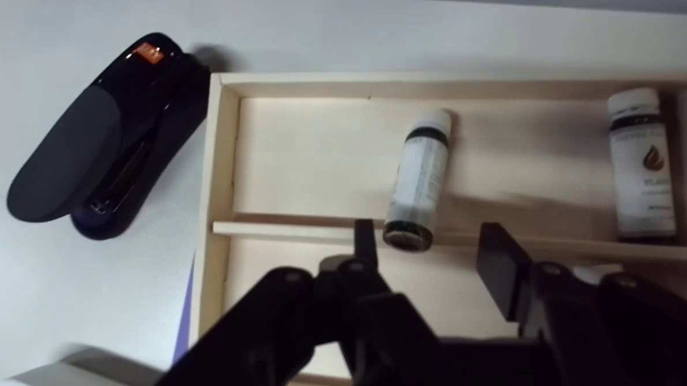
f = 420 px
Q: How far does pixel (x=269, y=124) lie from the point of view of this shot? Report lengths in centimeters.
A: 26.3 cm
Q: Camera distance of the divider near (x=287, y=230)? Report lengths in centimeters.
A: 23.1 cm
Q: Is the distance from the camera to pixel (x=332, y=202) smaller than the distance from the camera to pixel (x=84, y=19)? Yes or no?
A: yes
Q: Can you tell how far pixel (x=516, y=58) is from the camera? Report lengths in centimeters.
A: 24.8 cm
Q: Who's farther from the camera here, pixel (x=99, y=145) or pixel (x=379, y=42)?
A: pixel (x=379, y=42)
Q: Let me know the depth of the desk near (x=386, y=42). Report lengths in centimeters.
A: 26.2 cm
Q: How far does pixel (x=217, y=154) sit from pixel (x=269, y=124)? Report lengths in centimeters.
A: 3.9 cm
